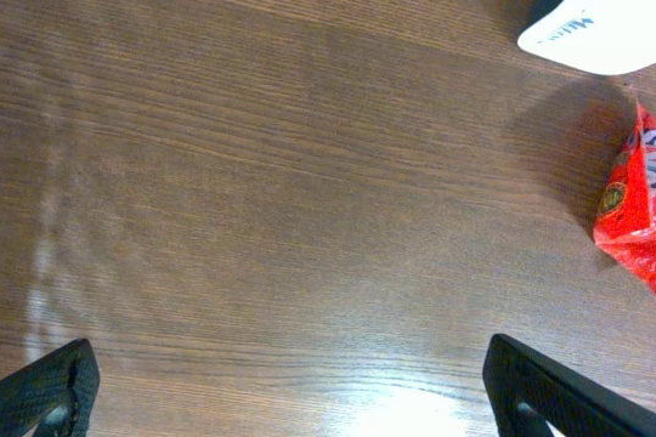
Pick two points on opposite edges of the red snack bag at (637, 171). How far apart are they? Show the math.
True size: about 13.1 cm
Edge pixels: (637, 105), (637, 276)
Apparent size = 276 - 105 = 171 px
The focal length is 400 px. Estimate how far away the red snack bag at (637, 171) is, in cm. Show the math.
Depth = focal length * true size / apparent size = 400 * 13.1 / 171 = 30.6 cm
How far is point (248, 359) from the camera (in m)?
0.309
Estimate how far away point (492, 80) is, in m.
0.293
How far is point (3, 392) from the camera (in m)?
0.067
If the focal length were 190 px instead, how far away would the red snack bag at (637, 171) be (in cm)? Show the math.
Depth = focal length * true size / apparent size = 190 * 13.1 / 171 = 14.6 cm
